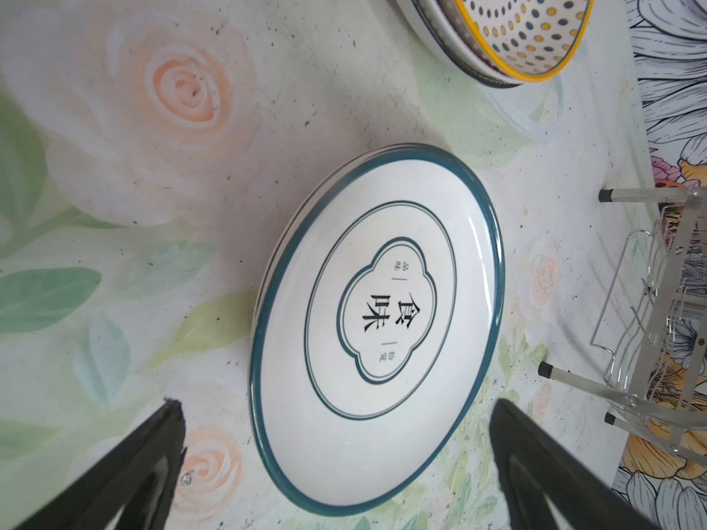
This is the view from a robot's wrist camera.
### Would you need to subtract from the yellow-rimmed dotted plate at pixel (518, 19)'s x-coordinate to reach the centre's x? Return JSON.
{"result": "yes"}

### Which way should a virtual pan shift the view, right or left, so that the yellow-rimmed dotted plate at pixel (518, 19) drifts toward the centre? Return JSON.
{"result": "right"}

